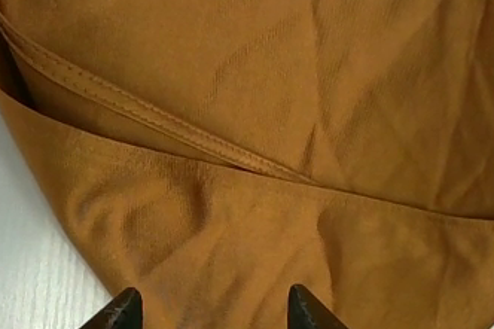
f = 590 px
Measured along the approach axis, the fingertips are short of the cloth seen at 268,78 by 127 mm.
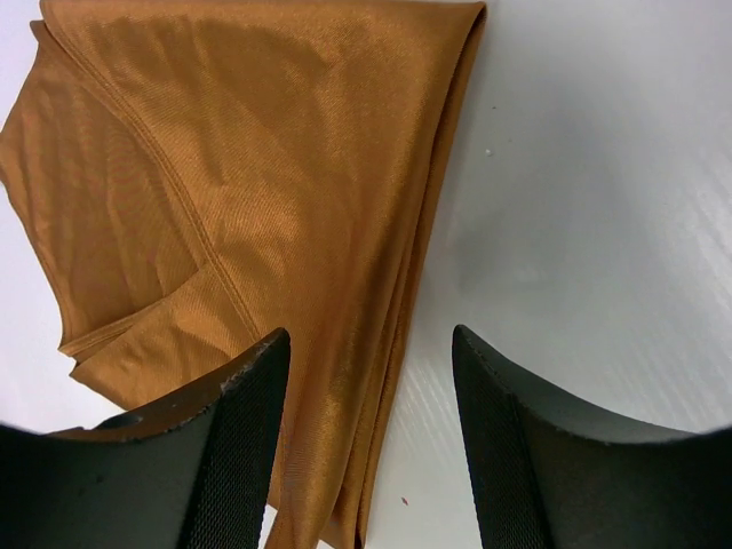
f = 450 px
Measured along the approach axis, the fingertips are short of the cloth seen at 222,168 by 88 mm.
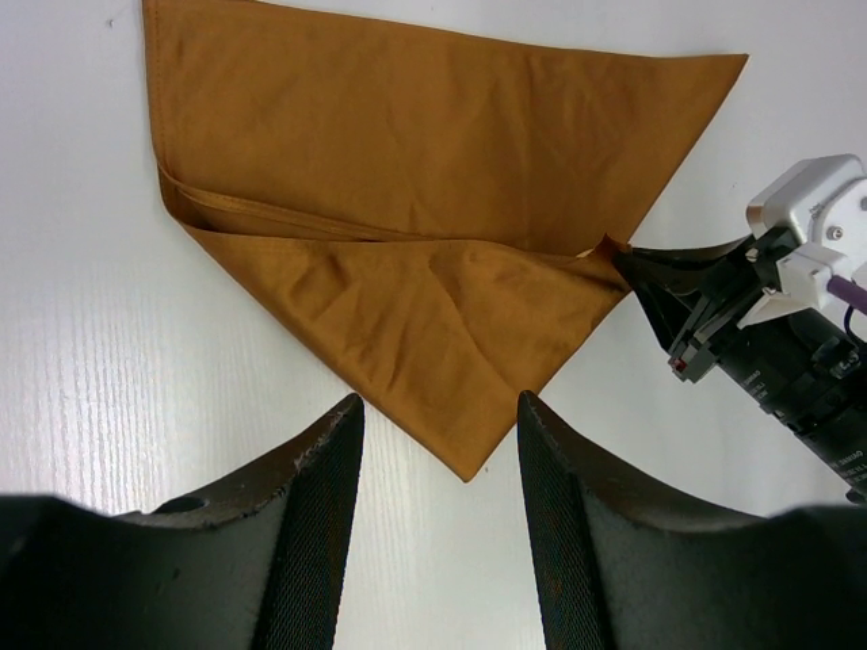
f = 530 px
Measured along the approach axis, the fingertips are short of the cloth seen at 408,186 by 220 mm.
